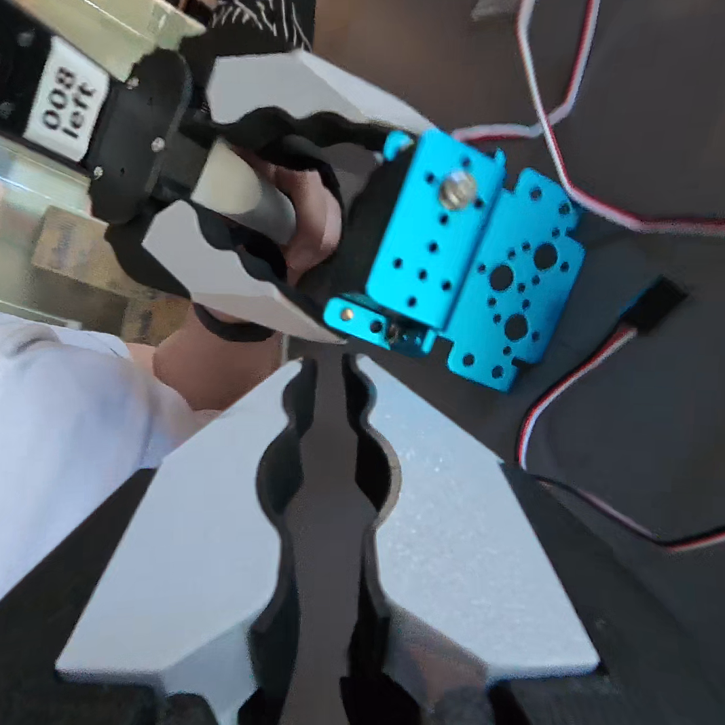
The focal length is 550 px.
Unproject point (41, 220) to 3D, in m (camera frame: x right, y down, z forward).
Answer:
(-1.521, -0.643, 2.542)

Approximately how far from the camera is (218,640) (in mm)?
63

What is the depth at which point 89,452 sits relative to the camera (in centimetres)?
26.7

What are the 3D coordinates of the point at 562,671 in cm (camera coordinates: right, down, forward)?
(2.3, 3.7, 6.2)

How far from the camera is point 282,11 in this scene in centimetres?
172.9

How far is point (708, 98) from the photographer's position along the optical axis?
15.1cm

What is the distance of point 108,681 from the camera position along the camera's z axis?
0.192 feet

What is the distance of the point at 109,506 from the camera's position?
0.083 m

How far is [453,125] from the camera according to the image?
0.825 ft

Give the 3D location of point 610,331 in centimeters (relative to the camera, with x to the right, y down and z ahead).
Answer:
(6.4, -0.7, 14.8)

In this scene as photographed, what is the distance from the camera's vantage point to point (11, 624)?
6.4 cm

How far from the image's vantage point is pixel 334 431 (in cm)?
25.0
